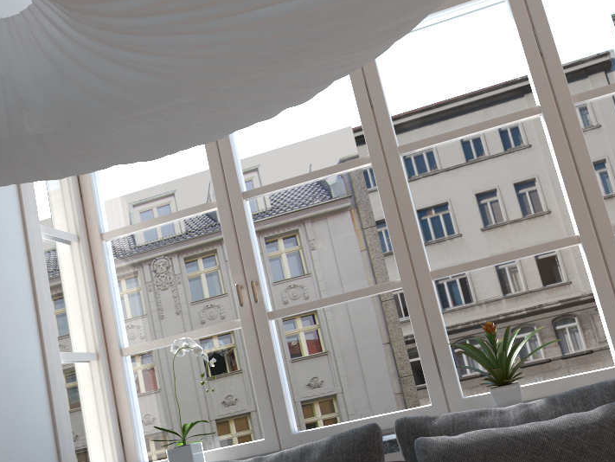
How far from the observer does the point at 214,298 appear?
63102 millimetres

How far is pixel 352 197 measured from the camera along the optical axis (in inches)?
2381

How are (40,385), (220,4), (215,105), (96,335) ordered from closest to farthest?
(220,4)
(215,105)
(40,385)
(96,335)

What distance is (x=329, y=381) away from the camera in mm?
59554

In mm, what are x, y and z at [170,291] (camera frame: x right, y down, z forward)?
(-11533, 5072, 63959)

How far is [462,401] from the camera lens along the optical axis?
2928mm

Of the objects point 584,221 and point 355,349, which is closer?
point 584,221

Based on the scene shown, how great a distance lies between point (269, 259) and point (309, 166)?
8.16m

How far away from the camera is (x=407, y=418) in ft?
7.99

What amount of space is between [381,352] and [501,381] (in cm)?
5673

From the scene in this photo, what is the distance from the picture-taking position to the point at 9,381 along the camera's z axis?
261cm

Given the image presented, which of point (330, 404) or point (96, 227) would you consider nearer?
point (96, 227)

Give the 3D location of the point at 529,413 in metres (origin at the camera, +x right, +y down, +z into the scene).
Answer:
(0.67, 0.55, 2.32)

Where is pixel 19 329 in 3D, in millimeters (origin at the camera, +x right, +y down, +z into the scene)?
(-1052, 358, 2740)

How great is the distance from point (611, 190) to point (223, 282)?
30193 mm

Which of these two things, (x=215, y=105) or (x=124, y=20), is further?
(x=215, y=105)

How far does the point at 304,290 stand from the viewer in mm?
61191

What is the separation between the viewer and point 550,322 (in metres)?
54.7

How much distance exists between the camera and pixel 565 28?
25.9 metres

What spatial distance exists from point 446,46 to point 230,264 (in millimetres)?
25963

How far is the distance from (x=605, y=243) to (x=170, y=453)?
1.83 m

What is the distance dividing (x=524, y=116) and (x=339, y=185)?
190 ft

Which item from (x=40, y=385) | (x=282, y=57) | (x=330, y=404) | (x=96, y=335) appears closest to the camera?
(x=282, y=57)
